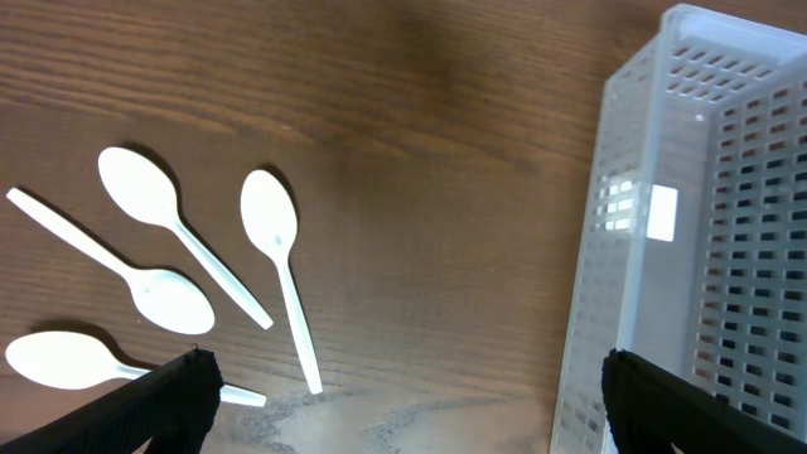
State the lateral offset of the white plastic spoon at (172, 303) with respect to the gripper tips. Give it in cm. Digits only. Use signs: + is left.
16.9

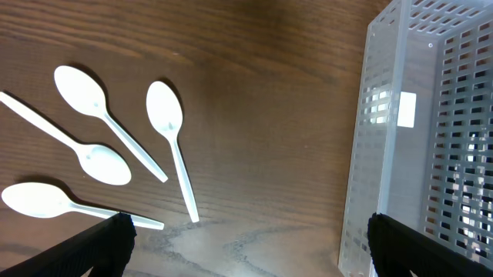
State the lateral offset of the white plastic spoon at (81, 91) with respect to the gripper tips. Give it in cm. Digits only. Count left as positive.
18.8

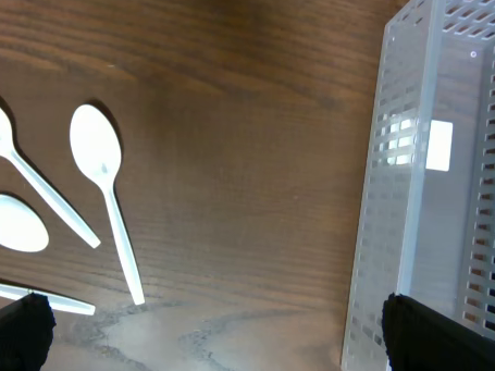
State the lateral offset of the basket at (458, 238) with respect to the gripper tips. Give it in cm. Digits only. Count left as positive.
-22.8

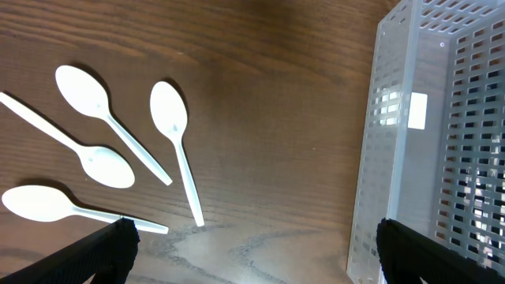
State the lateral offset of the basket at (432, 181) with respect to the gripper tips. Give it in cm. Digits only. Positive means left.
-22.9

